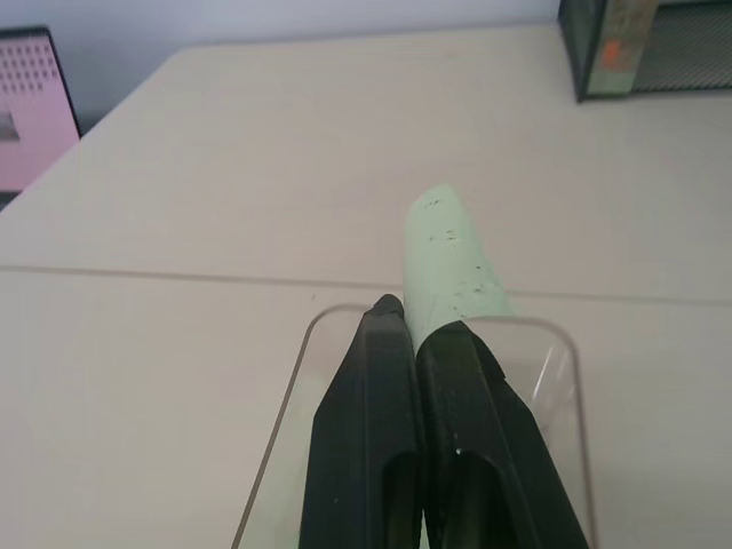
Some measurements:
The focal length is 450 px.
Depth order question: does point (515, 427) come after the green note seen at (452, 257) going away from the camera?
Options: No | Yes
No
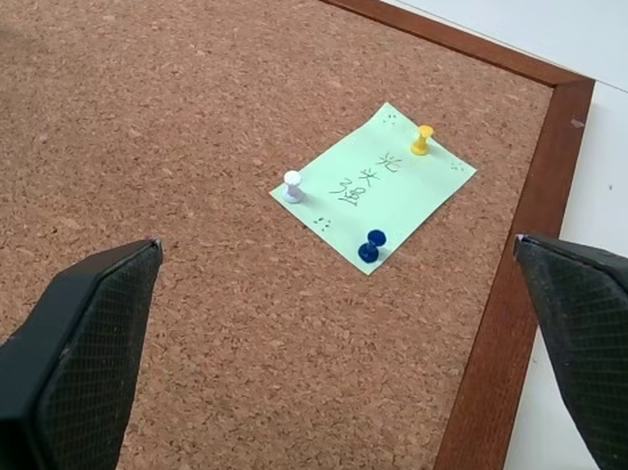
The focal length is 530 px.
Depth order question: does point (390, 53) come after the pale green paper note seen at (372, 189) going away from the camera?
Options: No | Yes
Yes
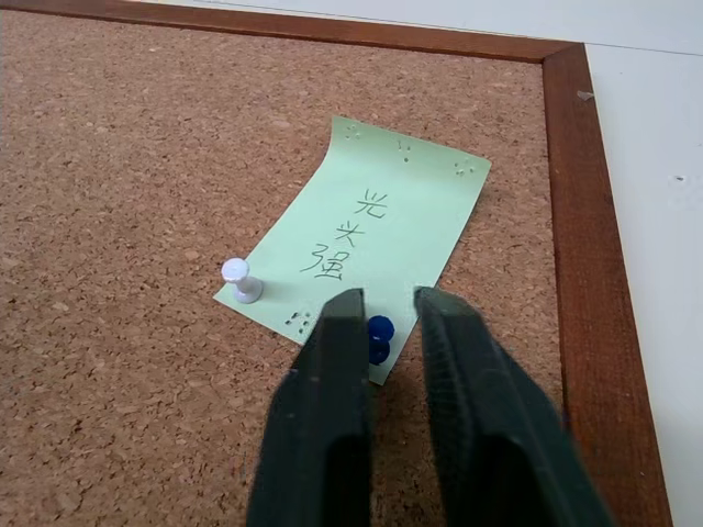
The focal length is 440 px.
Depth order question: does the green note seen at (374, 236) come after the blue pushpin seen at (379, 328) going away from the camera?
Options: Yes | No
Yes
